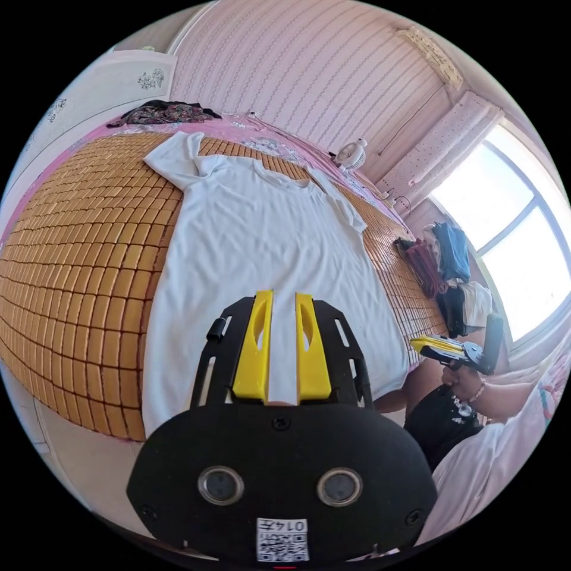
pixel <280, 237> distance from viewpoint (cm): 29.8
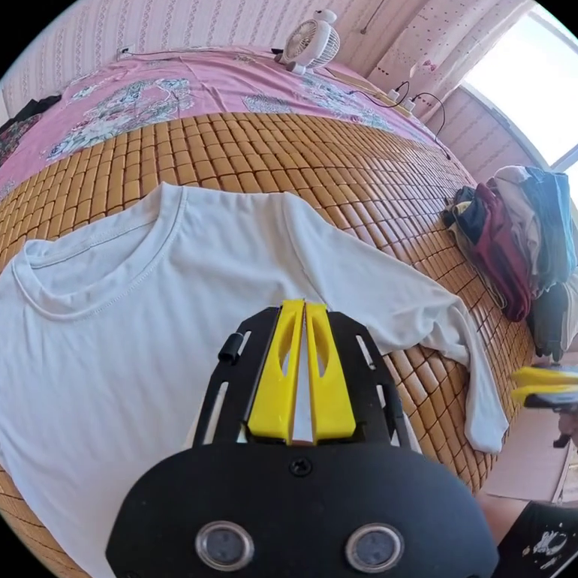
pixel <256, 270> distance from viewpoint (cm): 19.6
